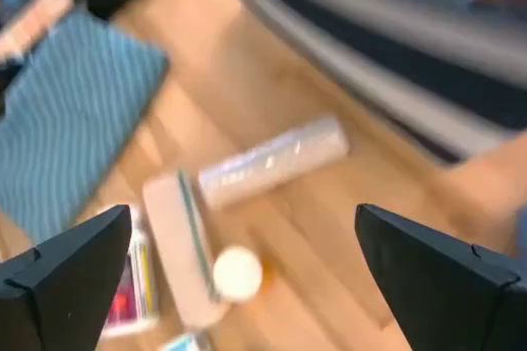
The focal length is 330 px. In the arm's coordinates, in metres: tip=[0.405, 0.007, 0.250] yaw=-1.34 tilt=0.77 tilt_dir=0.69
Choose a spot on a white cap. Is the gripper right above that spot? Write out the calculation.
White cap: pixel (236, 273)
Going straight down, the gripper lands at: (332, 256)
Error right in the image ≈ -0.078 m
Error up in the image ≈ -0.016 m
Image right, in the arm's axes = (cos(yaw), sin(yaw)) = (cos(-1.34), sin(-1.34)) = (0.229, -0.973)
Image up, in the arm's axes = (-sin(yaw), cos(yaw)) = (0.973, 0.229)
Move = error right × image right + error up × image up = -0.078 × (0.229, -0.973) + (-0.016) × (0.973, 0.229) = (-0.033, 0.072) m
New position = tip + move = (0.405, 0.007) + (-0.033, 0.072) = (0.372, 0.079) m
Distance to move = √((-0.033)² + 0.072²) = 0.079 m
Lined up (within 0.02 m)? 0.079 ≥ 0.02, so no
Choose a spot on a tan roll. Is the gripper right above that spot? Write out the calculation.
Tan roll: pixel (177, 243)
Going straight down, the gripper lands at: (332, 256)
Error right in the image ≈ -0.150 m
Error up in the image ≈ 0.014 m
Image right, in the arm's axes = (cos(yaw), sin(yaw)) = (cos(-1.34), sin(-1.34)) = (0.229, -0.973)
Image up, in the arm's axes = (-sin(yaw), cos(yaw)) = (0.973, 0.229)
Move = error right × image right + error up × image up = -0.150 × (0.229, -0.973) + 0.014 × (0.973, 0.229) = (-0.021, 0.149) m
New position = tip + move = (0.405, 0.007) + (-0.021, 0.149) = (0.384, 0.156) m
Distance to move = √((-0.021)² + 0.149²) = 0.150 m
Lined up (within 0.02 m)? 0.150 ≥ 0.02, so no
